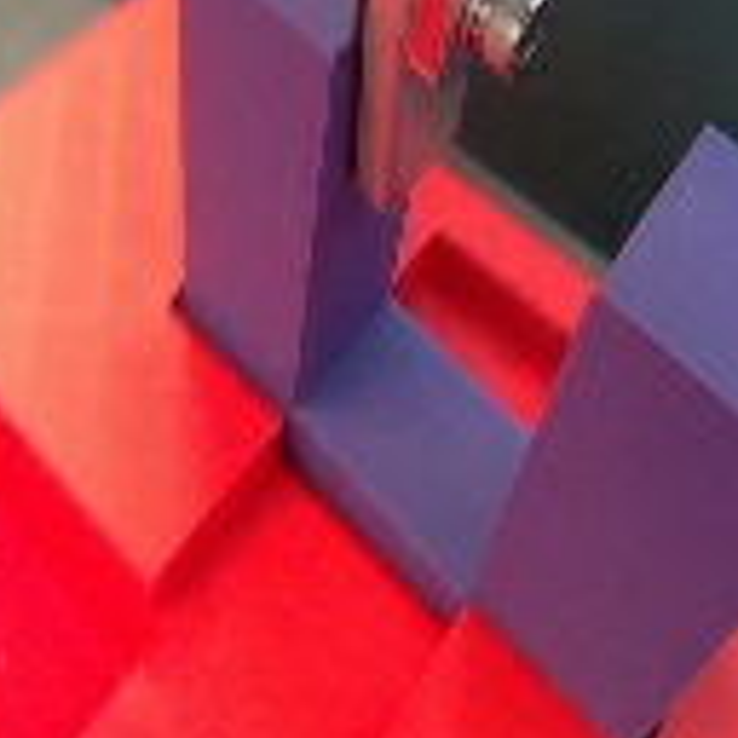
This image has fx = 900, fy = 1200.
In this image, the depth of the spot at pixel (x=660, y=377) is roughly 11 cm.
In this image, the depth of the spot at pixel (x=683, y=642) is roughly 13 cm.
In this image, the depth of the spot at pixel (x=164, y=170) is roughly 20 cm.
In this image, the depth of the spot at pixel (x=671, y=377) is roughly 11 cm.
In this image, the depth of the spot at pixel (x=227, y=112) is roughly 14 cm.
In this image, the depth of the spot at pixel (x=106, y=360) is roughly 17 cm.
